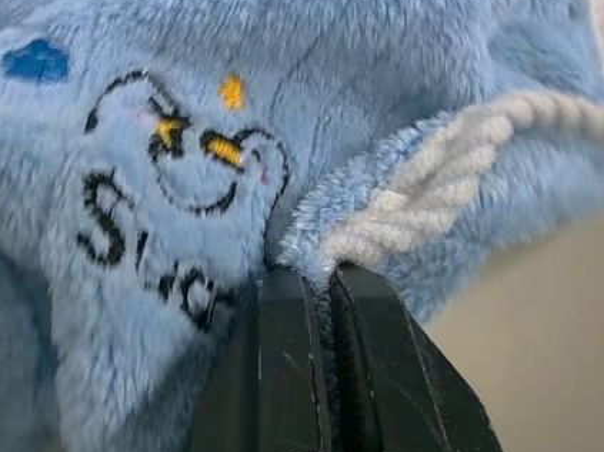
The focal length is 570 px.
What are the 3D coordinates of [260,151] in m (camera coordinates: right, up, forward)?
(-0.007, 0.013, 0.101)

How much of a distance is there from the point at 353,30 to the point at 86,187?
56mm

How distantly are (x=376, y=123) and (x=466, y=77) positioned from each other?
0.018 metres

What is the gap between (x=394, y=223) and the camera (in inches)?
3.87

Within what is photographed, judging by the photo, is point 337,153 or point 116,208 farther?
point 337,153

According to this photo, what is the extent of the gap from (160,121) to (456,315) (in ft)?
0.213

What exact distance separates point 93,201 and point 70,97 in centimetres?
2.1

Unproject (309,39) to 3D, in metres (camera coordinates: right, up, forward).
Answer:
(0.001, 0.034, 0.103)

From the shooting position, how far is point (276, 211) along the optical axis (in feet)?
0.323

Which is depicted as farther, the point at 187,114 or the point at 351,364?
the point at 187,114

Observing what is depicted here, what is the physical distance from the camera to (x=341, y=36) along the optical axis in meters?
0.103

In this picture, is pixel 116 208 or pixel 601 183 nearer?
pixel 116 208

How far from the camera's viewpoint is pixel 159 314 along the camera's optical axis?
0.075 metres

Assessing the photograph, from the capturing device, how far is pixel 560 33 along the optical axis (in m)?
0.122

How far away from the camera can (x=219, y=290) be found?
0.083m

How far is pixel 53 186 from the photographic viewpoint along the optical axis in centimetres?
7.2

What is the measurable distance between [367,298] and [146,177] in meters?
0.038

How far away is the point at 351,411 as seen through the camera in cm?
6.6

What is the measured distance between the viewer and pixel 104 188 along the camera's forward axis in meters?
0.078

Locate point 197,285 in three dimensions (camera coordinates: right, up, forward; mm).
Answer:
(-15, -9, 82)

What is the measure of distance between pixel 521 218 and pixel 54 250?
0.077 metres
